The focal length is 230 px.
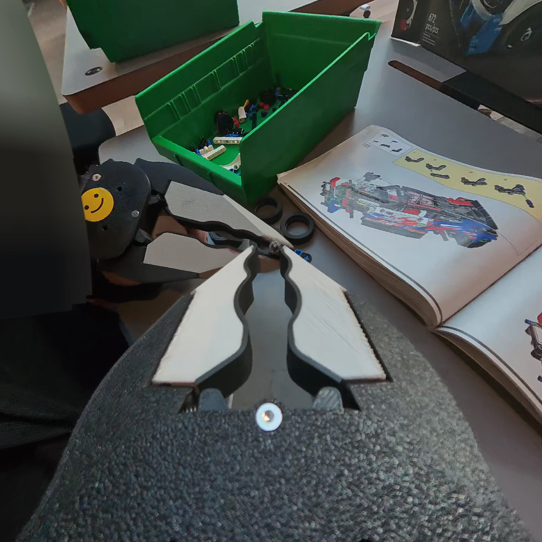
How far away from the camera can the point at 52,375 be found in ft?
0.566

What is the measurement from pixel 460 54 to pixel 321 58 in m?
0.244

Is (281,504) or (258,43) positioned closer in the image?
(281,504)

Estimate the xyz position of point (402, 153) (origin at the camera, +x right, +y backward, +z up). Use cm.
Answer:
(18.3, -31.7, 16.4)

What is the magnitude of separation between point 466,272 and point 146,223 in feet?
0.889

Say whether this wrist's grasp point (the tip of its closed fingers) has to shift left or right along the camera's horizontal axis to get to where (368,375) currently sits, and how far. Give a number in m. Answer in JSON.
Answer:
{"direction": "right", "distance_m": 0.028}

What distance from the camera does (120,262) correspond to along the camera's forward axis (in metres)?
0.161

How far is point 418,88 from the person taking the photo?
0.390 meters

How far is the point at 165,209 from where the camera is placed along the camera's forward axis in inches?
7.11

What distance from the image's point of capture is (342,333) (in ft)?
0.255

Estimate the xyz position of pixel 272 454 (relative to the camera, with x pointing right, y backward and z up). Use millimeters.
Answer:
(0, -46, -37)

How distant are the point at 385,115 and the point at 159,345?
465 mm

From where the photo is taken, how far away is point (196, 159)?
1.026 ft

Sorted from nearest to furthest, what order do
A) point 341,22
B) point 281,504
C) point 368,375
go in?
point 281,504
point 368,375
point 341,22

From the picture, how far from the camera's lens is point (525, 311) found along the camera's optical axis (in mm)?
181

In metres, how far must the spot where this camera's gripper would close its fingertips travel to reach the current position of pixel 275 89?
0.459

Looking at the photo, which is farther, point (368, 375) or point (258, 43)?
point (258, 43)

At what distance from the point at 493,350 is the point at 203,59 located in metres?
0.501

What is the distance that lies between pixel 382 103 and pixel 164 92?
352mm

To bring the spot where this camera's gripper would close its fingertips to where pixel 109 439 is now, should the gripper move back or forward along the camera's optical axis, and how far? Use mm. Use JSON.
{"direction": "back", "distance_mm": 102}

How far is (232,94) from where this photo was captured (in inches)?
16.02

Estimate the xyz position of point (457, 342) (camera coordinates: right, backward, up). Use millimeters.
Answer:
(160, -195, -61)

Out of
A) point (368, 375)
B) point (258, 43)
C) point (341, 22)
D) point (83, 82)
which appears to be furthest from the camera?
point (83, 82)

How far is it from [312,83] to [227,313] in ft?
0.972

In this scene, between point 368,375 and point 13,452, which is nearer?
point 368,375

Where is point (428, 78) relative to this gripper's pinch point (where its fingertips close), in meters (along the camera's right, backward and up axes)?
(0.280, -0.251, 0.327)

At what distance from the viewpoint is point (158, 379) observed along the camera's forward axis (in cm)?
6.3
